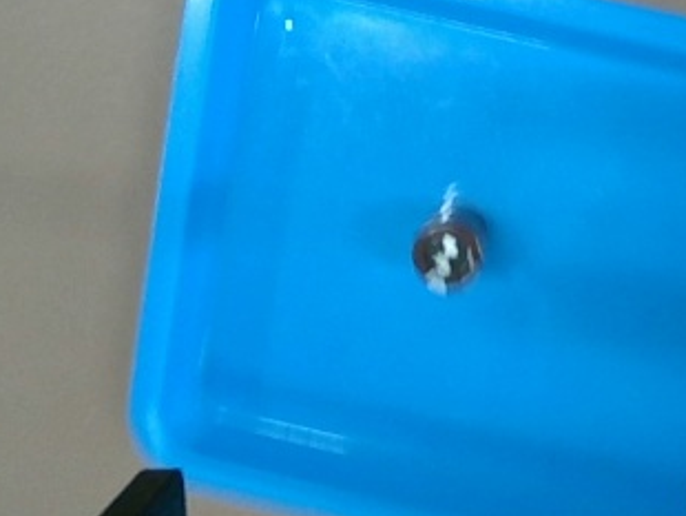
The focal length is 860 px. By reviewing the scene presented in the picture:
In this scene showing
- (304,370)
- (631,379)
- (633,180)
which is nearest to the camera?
(633,180)

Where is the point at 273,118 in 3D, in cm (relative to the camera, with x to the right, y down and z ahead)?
(-3.1, -6.6, 41.0)

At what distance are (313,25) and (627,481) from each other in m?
0.270

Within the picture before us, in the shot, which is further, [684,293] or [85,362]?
[85,362]

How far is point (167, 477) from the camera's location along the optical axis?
6.14 inches

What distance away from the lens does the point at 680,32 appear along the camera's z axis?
0.334 m

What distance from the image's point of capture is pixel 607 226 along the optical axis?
1.277 ft

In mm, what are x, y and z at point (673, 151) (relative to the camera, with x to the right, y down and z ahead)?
(151, -48, 373)

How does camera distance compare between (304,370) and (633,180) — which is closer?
(633,180)

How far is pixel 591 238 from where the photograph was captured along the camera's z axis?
392mm

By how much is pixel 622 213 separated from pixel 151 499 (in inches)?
11.55

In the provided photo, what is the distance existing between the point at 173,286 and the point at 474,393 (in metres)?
0.152

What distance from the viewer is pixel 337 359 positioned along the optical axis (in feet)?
1.431

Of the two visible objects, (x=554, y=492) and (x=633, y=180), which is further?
(x=554, y=492)

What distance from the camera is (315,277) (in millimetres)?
427

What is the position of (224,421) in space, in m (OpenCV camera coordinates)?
(-0.057, 0.081, 0.452)

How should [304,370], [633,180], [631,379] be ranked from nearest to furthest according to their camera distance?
1. [633,180]
2. [631,379]
3. [304,370]

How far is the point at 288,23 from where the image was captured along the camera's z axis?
39.7 centimetres

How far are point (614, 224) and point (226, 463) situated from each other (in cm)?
21.9

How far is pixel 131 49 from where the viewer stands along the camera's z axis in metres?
0.416

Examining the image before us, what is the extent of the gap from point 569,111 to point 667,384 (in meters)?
0.141

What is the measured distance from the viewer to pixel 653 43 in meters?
0.338

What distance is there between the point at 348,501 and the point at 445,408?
0.064 metres
